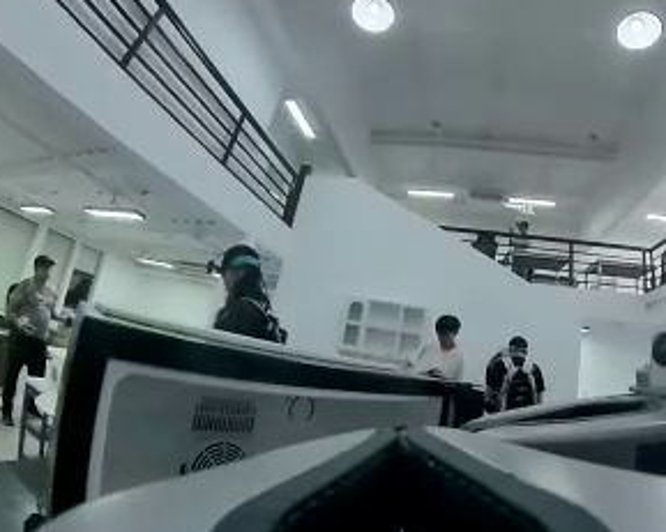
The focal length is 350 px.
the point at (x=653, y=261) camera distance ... 188.6 inches
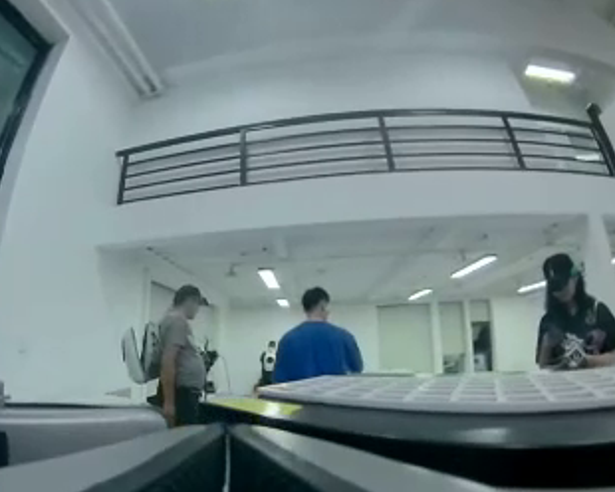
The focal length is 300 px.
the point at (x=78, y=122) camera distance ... 102.7 inches
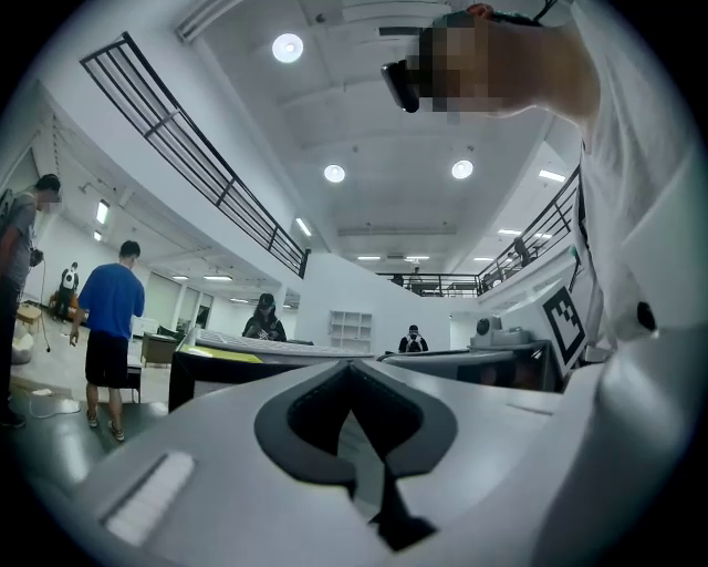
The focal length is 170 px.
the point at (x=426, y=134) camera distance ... 129.6 inches
